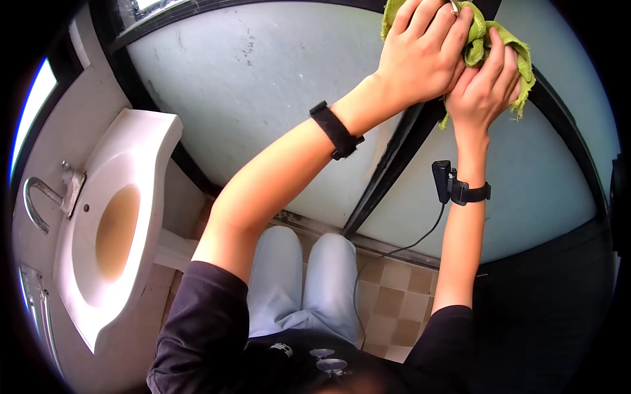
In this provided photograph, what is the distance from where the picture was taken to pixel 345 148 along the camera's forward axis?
0.214 metres

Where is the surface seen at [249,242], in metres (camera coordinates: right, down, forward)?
(-0.083, 0.045, 0.230)

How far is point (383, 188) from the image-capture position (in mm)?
437

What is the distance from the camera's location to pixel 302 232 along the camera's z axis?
3.104 feet

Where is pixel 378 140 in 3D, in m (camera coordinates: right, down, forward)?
(0.117, -0.128, 0.373)

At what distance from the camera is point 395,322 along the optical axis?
0.849 meters

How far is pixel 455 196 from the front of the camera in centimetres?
24.6

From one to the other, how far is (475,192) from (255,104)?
435 mm

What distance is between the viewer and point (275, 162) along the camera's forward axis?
219mm

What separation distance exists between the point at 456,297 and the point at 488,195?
0.161 m

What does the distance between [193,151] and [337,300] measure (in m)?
0.748

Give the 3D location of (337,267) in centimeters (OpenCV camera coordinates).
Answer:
(5.6, 19.3, 59.9)

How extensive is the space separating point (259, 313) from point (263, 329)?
48mm

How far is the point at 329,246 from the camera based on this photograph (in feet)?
2.124

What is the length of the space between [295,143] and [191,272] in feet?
0.618

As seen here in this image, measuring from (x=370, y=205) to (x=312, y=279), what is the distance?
299 mm

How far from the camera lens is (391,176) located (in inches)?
15.25

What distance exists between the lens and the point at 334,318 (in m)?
0.522
